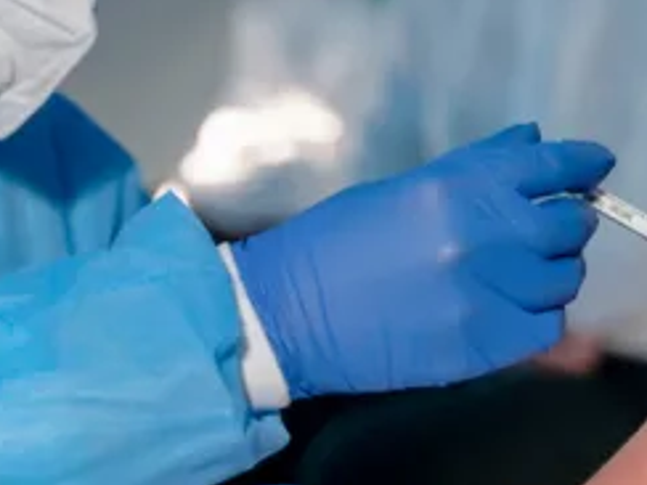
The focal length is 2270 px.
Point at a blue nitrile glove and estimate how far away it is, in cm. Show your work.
Pixel: (428, 269)
Opposite edges: (269, 335), (611, 165)
Size in pixels = sqrt((611 - 269)^2 + (335 - 165)^2) = 382 px
Actual size ≈ 15.5 cm
Depth = focal length * actual size / size in pixels = 2270 * 15.5 / 382 = 92.1 cm
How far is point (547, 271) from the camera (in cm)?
93.1
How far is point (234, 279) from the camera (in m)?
0.918
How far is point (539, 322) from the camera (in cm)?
93.9
